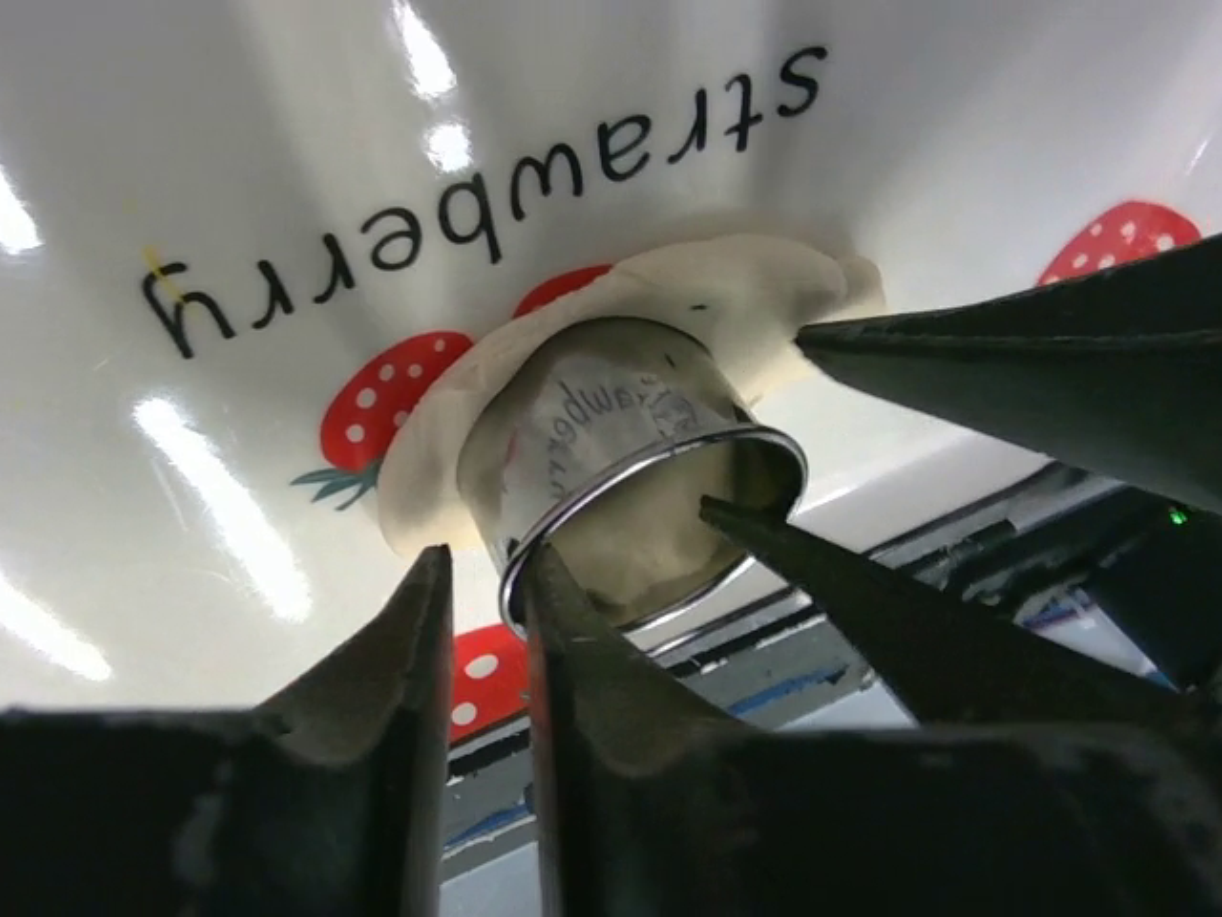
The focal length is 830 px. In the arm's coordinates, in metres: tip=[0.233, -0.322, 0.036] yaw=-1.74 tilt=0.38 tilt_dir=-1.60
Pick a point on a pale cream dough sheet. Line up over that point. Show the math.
Pale cream dough sheet: pixel (766, 285)
Going straight down, the gripper lands at: (491, 564)
Error right in the picture ≈ 0.058 m
Error up in the picture ≈ 0.036 m
Picture right, in the arm's axes = (cos(yaw), sin(yaw)) = (cos(-1.74), sin(-1.74)) = (-0.168, -0.986)
Picture up, in the arm's axes = (-sin(yaw), cos(yaw)) = (0.986, -0.168)
Move = error right × picture right + error up × picture up = 0.058 × (-0.168, -0.986) + 0.036 × (0.986, -0.168) = (0.026, -0.063) m
Target = tip + move = (0.233, -0.322) + (0.026, -0.063) = (0.259, -0.385) m
Length of the move = √(0.026² + (-0.063)²) = 0.068 m
Lined up before the move (within 0.02 m)? 0.068 ≥ 0.02, so no
